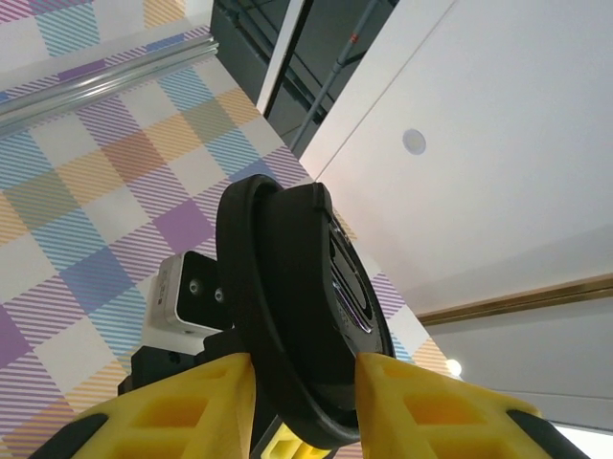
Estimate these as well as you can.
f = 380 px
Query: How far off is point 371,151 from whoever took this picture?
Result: I'd say 224.4 centimeters.
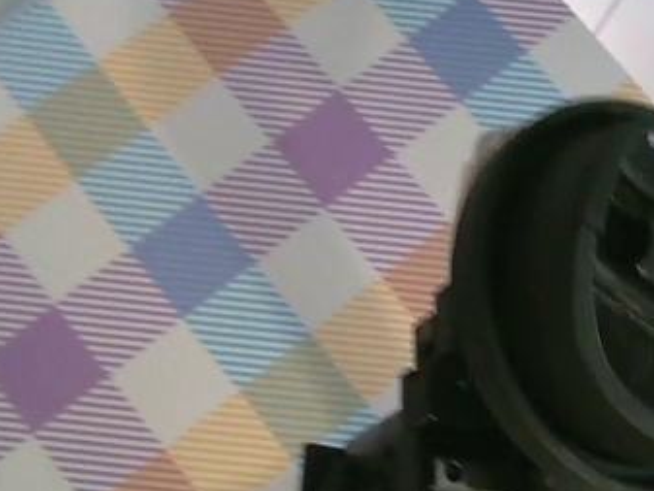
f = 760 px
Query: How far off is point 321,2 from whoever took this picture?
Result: I'd say 81.0 centimeters.
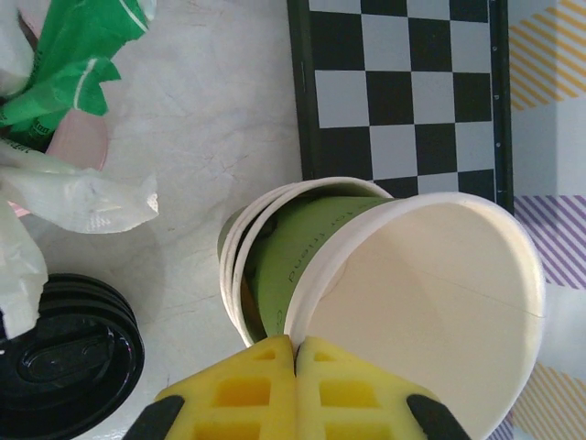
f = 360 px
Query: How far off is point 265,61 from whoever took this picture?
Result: I'd say 27.8 centimeters.
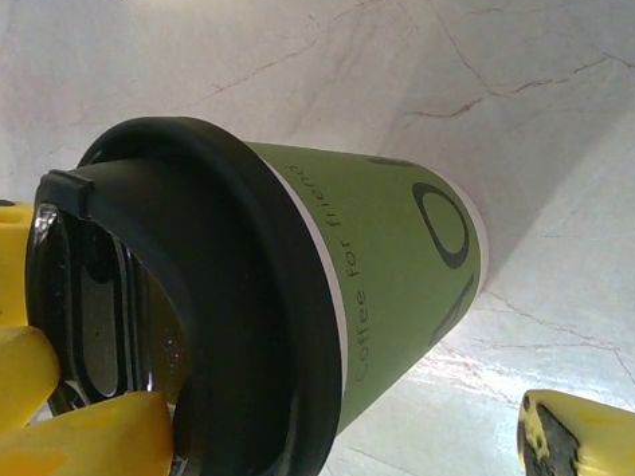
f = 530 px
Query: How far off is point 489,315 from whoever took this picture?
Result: I'd say 18.1 centimeters.
